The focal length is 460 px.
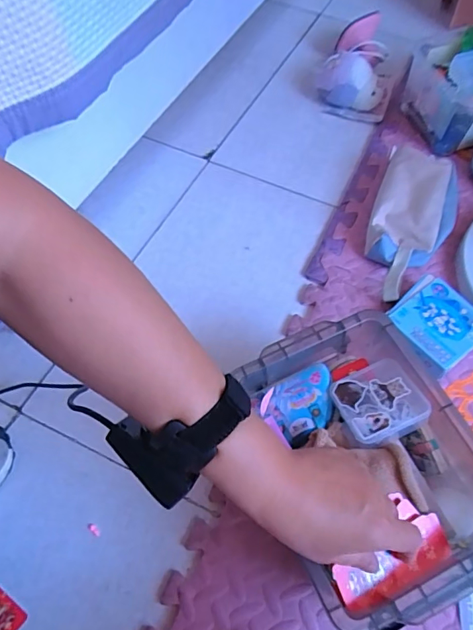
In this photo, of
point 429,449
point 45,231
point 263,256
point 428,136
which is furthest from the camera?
point 428,136

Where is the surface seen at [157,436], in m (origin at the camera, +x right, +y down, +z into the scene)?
(-0.047, 0.077, 0.283)

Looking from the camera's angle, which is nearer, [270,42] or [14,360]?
[14,360]

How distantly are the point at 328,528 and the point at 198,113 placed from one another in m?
0.83

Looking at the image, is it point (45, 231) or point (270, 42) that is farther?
point (270, 42)

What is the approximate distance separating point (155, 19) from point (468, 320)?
21.90 inches

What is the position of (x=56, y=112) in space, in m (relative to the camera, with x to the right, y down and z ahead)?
(-0.197, -0.220, 0.558)

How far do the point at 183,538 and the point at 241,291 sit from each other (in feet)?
1.13

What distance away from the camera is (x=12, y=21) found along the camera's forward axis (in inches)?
18.65

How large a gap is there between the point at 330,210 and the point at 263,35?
0.53 meters

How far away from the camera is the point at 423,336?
584 mm

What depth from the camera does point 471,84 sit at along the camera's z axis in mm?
761

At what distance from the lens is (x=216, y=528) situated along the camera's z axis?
49.8 cm

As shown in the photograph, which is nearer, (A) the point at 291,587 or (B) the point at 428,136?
(A) the point at 291,587

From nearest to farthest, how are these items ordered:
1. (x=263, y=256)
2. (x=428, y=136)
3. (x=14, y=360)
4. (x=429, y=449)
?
(x=429, y=449) < (x=14, y=360) < (x=263, y=256) < (x=428, y=136)

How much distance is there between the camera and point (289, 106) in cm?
92.2

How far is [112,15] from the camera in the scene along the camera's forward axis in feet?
1.87

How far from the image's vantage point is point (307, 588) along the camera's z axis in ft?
1.49

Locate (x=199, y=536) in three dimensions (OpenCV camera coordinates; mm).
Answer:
(-39, 248, 494)

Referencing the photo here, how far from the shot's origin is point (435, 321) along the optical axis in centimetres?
59.5

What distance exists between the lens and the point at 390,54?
988 millimetres

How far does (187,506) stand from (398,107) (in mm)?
784

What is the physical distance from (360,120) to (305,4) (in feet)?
1.42
